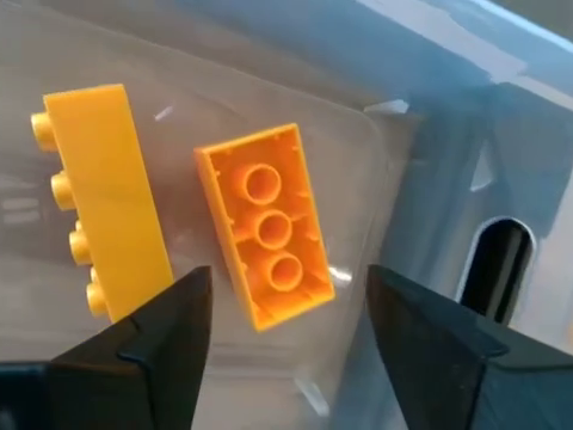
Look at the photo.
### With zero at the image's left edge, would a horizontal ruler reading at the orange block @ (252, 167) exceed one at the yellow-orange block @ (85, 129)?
yes

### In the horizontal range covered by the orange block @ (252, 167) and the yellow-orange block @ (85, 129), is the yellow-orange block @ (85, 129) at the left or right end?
left

